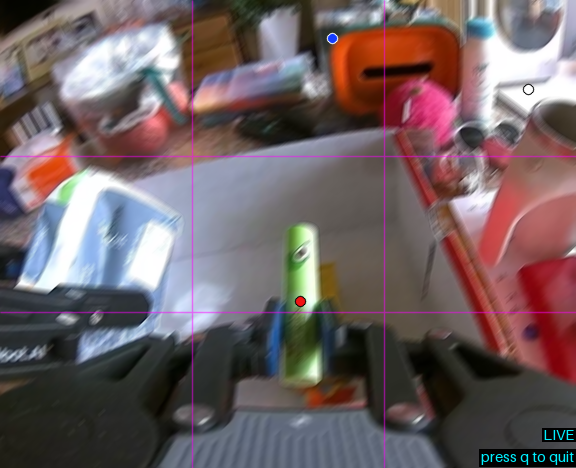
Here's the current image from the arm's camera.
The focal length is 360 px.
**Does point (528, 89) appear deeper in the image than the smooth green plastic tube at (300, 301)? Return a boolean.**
True

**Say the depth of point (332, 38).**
~16.2 inches

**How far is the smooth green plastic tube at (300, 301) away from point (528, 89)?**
~79.7 inches

